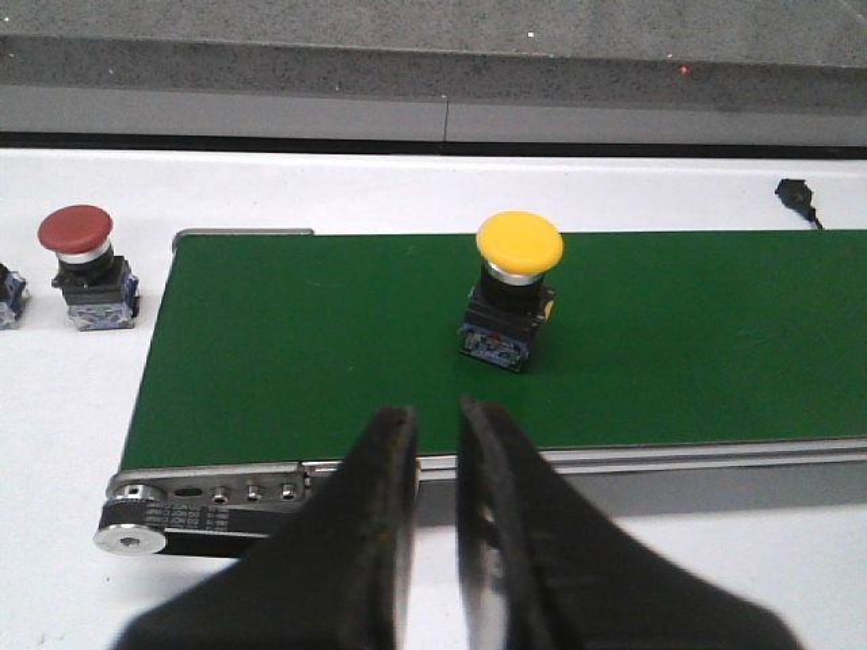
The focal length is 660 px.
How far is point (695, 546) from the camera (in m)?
0.348
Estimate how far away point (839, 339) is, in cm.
36.2
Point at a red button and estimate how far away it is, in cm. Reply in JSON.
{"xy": [76, 229], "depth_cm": 37.4}
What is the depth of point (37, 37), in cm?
47.7
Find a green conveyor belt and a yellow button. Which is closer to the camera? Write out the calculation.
Green conveyor belt: pixel (682, 337), depth ≈ 35.7 cm
Yellow button: pixel (519, 243), depth ≈ 28.8 cm
Compare the depths: 28.8 < 35.7
Answer: yellow button
